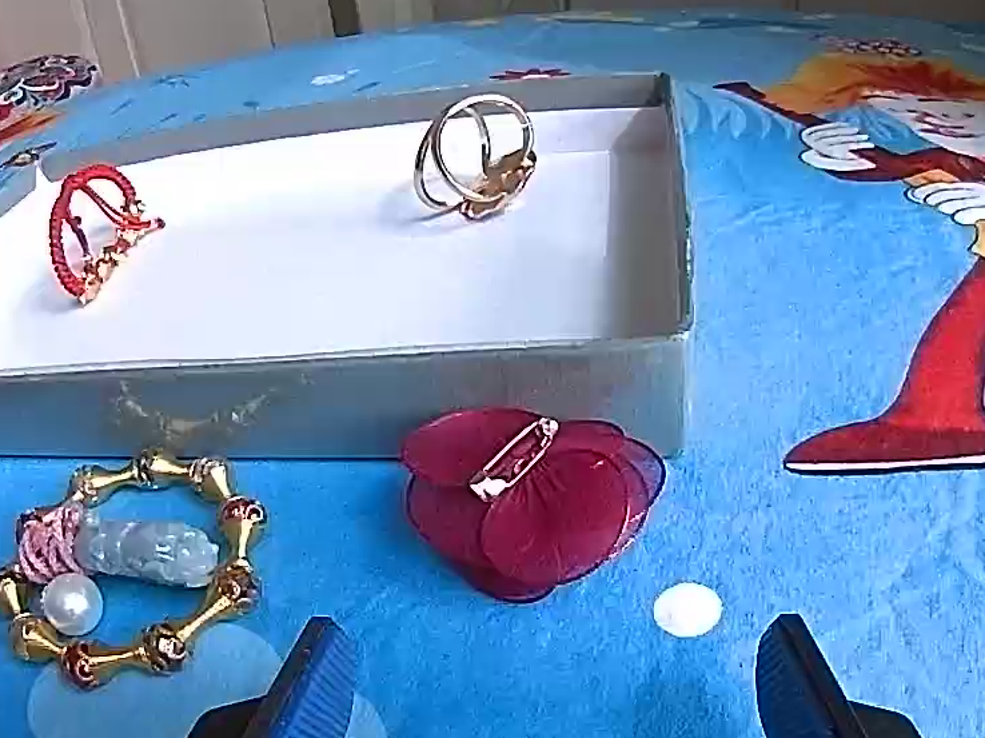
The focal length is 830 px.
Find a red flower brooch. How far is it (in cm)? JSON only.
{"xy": [529, 499], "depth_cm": 14.7}
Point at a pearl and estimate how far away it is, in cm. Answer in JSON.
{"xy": [68, 602], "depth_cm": 15.2}
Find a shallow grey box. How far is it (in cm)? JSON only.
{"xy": [306, 403], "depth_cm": 17.7}
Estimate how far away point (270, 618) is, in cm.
15.9
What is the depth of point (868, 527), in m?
0.16
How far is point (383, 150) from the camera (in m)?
0.31
